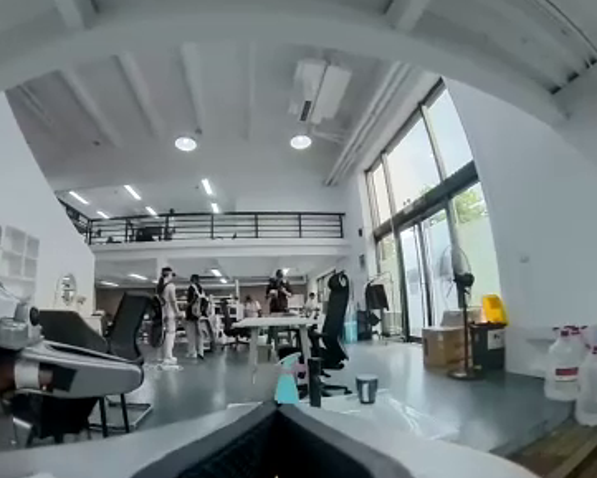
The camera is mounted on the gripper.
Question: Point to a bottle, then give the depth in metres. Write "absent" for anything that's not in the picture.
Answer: (x=288, y=381), 0.71 metres

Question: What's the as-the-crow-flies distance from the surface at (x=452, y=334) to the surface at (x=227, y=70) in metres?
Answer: 6.33

